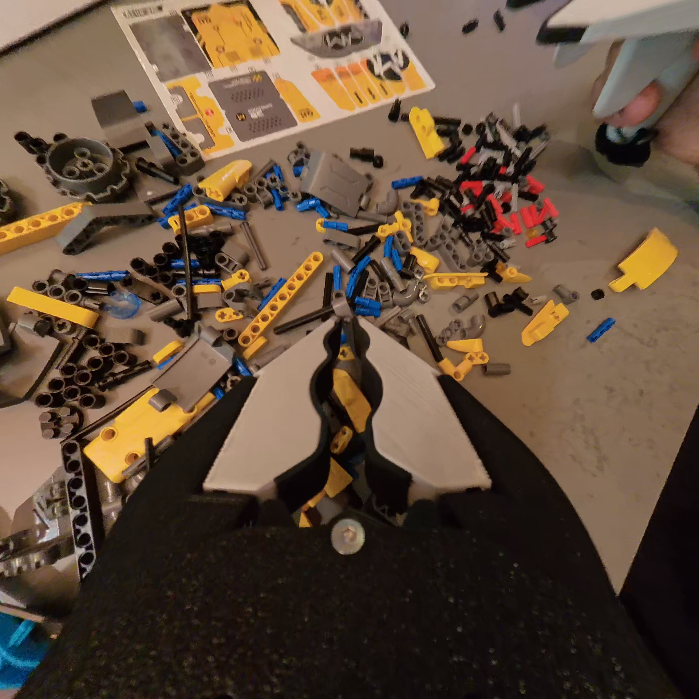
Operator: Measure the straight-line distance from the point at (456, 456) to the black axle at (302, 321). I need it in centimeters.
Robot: about 11.9 cm
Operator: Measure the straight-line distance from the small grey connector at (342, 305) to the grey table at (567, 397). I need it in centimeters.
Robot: about 15.9 cm
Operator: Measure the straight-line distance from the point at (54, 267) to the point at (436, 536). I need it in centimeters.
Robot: about 21.7 cm
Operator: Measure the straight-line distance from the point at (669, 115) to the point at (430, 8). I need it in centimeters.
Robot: about 20.4 cm
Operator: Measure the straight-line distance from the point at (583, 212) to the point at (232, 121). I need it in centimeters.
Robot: about 26.6 cm
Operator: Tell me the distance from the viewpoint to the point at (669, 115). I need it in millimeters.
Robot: about 190 mm
